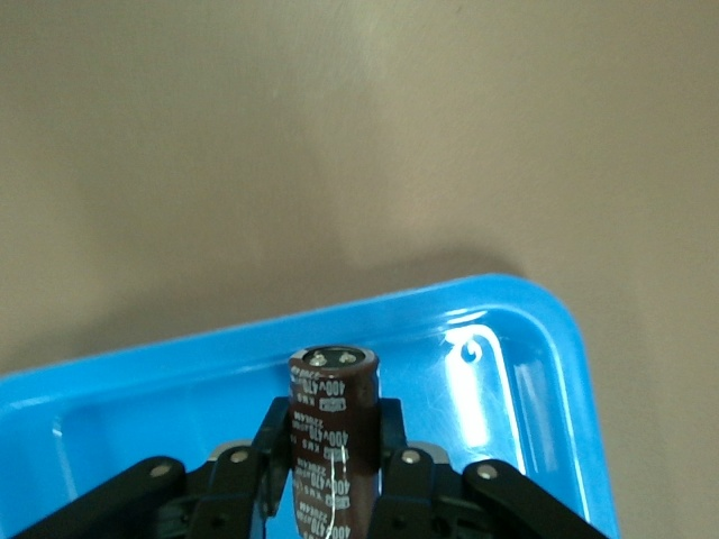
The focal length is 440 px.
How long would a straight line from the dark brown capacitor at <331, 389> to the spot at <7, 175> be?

approximately 19.0 centimetres

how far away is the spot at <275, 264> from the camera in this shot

approximately 20.1 centimetres

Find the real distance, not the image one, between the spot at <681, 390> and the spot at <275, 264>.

approximately 19.7 centimetres

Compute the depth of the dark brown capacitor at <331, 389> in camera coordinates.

approximately 12.9 centimetres

